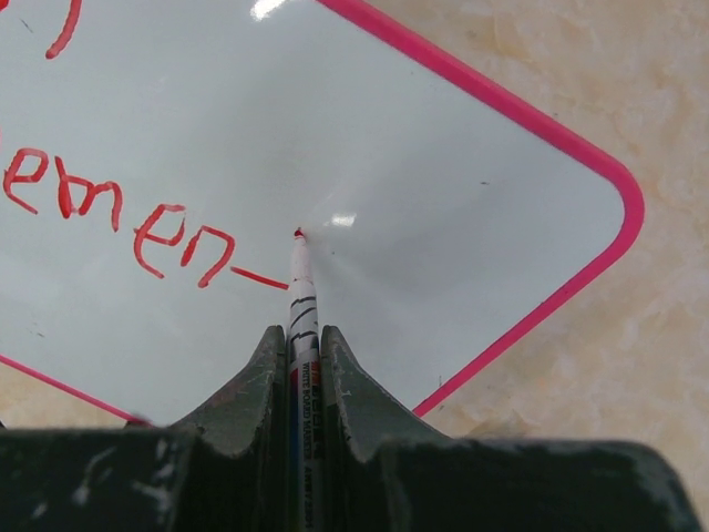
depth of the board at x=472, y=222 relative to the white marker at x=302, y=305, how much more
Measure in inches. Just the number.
0.9
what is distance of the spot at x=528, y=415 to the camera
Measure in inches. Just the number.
14.6
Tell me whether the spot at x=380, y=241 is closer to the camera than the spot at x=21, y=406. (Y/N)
Y
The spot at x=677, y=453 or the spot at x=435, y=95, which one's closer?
spot at x=435, y=95
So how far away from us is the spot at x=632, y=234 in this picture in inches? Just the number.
6.5
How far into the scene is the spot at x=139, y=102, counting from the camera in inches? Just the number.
6.4
